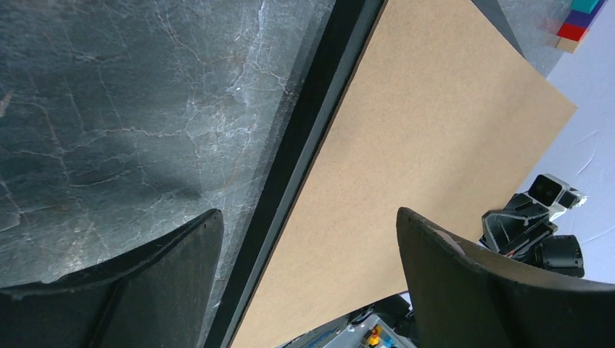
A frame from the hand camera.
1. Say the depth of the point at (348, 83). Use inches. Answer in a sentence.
Seen from the camera, the point at (348, 83) lies at a depth of 6.3 inches.
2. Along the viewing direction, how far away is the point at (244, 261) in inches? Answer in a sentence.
The distance between the lens and the point at (244, 261) is 7.8 inches.
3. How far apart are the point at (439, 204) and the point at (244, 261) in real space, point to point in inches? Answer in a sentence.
The vector from the point at (439, 204) to the point at (244, 261) has a length of 9.2 inches.
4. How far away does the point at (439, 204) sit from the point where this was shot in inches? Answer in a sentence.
The distance between the lens and the point at (439, 204) is 13.5 inches.
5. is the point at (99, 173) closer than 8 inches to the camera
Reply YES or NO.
YES.
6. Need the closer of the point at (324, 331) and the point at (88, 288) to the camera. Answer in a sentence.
Measured from the camera, the closer of the point at (324, 331) and the point at (88, 288) is the point at (88, 288).
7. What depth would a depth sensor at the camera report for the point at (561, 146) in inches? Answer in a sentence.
The point at (561, 146) lies at roughly 26.9 inches from the camera.
